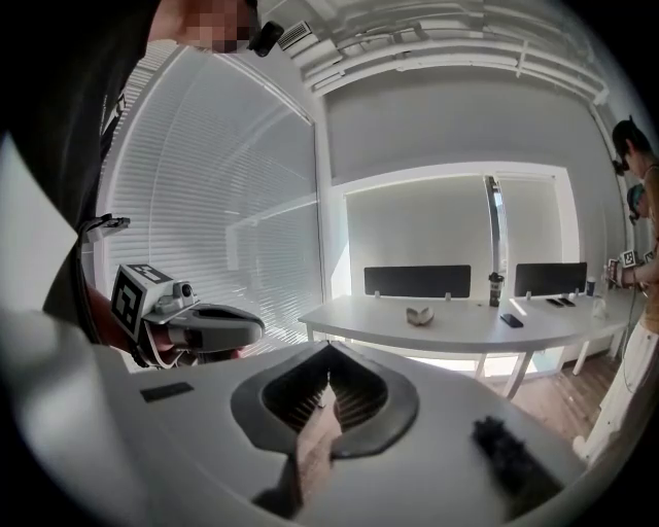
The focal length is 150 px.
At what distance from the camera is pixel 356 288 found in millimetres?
1491

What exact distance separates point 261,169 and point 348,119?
4.084 ft

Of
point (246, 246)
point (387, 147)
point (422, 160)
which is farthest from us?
point (387, 147)

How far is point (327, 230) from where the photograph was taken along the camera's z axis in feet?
4.273

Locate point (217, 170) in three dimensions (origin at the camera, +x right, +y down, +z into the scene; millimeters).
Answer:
(-526, -426, 560)

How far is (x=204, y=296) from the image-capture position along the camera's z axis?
522mm

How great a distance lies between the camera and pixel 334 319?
870 mm

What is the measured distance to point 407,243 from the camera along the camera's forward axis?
1.256m

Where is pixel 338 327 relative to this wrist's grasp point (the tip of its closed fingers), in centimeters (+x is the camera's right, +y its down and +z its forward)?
(4.0, 28.5, 66.2)

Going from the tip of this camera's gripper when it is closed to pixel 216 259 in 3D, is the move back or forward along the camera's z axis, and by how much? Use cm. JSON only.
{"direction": "forward", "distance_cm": 47.2}

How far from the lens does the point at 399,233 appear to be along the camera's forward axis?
1.285m

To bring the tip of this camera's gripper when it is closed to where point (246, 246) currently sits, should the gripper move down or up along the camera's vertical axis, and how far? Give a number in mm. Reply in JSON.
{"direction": "up", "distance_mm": 132}

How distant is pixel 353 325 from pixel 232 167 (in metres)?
1.013

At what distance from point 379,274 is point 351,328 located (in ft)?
1.936

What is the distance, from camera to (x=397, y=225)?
1.285 m

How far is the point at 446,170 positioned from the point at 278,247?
141.9 centimetres

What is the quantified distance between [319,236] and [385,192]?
73.9 cm

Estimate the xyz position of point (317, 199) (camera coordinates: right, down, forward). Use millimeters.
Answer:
(-114, -512, 1198)

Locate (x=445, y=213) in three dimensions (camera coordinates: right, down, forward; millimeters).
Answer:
(940, -407, 1091)

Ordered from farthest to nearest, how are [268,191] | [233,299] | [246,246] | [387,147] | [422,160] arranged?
[387,147] → [422,160] → [268,191] → [246,246] → [233,299]

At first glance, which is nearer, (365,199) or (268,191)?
(268,191)

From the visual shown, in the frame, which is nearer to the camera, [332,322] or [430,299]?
[332,322]

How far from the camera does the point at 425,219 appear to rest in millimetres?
1173

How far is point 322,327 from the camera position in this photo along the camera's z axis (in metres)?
0.820

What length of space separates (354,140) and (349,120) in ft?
0.952

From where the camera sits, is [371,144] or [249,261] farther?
[371,144]

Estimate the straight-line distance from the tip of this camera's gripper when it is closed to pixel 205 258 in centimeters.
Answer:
67.2
